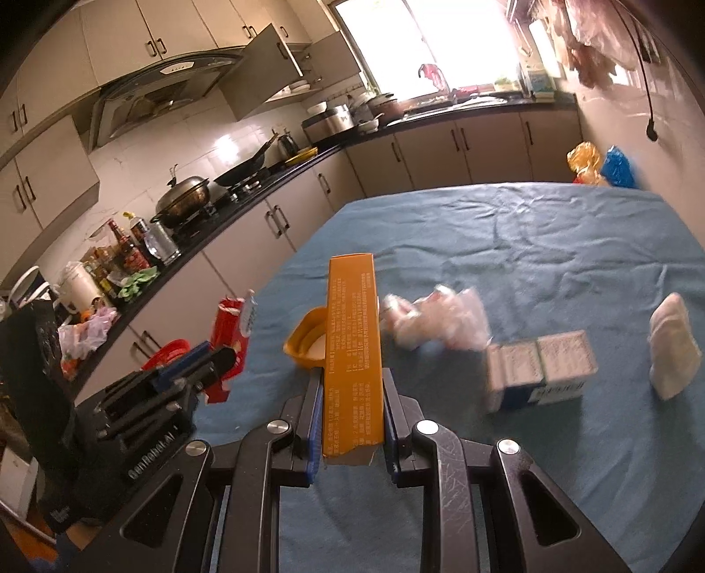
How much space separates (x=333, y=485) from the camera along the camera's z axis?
16.2 cm

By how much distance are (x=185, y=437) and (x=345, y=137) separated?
6.010ft

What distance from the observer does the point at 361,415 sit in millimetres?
91

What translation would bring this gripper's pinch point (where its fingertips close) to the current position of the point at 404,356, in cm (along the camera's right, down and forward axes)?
(4.8, 0.9, 9.9)

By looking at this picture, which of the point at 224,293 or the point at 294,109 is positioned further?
the point at 294,109

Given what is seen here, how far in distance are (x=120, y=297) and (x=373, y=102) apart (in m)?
1.885

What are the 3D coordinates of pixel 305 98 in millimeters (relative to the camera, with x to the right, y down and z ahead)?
(-365, -1773, 1823)

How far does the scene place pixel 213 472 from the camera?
6.0cm

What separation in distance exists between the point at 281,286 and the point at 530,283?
1.129 feet

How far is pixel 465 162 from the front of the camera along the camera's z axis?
1.247 m

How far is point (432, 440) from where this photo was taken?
70mm

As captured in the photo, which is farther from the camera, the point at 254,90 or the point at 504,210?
the point at 254,90

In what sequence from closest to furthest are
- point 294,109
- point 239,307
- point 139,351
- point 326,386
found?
point 326,386 < point 239,307 < point 139,351 < point 294,109

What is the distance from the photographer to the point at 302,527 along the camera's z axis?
0.141 m

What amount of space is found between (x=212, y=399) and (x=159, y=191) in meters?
1.499

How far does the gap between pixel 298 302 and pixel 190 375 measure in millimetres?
222

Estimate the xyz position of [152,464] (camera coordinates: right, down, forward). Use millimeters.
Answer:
(-92, 76, 85)

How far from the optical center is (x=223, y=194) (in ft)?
4.757

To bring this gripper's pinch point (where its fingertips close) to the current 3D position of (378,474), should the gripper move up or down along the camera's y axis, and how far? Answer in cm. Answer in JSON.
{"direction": "down", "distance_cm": 8.0}

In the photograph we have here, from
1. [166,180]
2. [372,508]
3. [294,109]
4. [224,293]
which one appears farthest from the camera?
[294,109]

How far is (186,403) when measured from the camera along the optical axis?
0.395 feet

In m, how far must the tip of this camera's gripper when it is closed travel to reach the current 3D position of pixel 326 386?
0.031

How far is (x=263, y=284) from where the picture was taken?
1150 millimetres

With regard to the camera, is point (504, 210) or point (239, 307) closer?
point (239, 307)

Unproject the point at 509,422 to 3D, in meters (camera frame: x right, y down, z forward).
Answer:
(0.110, 0.081, 0.146)

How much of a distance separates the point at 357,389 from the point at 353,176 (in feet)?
5.783

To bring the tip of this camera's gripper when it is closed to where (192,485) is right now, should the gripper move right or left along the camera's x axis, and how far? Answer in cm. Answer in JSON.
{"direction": "left", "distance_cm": 4.1}
